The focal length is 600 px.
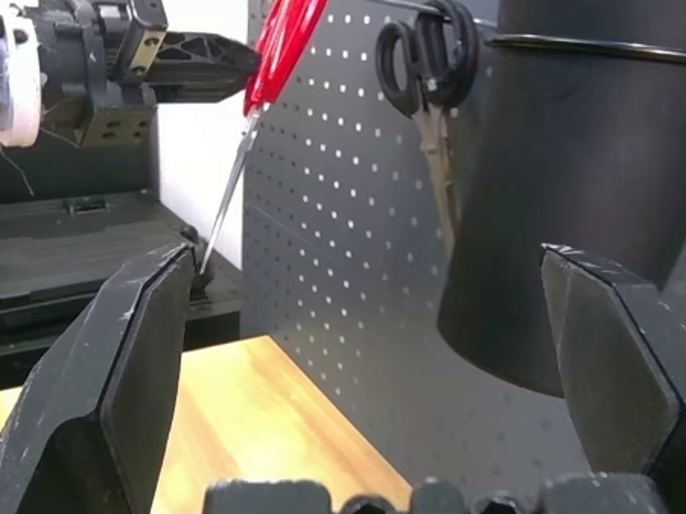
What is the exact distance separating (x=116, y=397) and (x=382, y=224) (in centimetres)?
34.1

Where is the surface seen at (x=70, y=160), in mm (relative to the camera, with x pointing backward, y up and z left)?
(-1280, 211, 594)

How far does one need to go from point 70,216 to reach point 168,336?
1129 mm

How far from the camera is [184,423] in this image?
462 mm

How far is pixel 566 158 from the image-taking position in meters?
0.163

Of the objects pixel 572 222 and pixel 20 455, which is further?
pixel 572 222

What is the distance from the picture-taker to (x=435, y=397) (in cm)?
38.7

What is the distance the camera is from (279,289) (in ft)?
1.865

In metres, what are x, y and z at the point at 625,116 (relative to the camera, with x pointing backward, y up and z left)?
(-0.155, 0.036, -0.073)

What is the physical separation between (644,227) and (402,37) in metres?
0.197

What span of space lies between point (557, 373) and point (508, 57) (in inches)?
3.67

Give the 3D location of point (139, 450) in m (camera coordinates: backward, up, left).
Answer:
(-0.092, -0.030, 0.031)

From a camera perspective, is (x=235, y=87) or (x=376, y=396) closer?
(x=235, y=87)

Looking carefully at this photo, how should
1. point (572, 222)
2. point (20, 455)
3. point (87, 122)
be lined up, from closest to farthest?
point (20, 455), point (572, 222), point (87, 122)

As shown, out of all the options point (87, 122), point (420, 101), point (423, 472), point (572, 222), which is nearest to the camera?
point (572, 222)

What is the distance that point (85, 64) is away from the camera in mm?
237

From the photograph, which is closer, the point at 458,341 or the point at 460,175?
the point at 458,341

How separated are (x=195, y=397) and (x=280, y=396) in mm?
70

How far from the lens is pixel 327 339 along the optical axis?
49.7cm

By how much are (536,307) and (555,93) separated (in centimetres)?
6.0

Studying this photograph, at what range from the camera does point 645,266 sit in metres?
0.171

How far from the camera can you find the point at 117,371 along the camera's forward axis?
0.282 ft

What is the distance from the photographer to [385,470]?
1.416ft
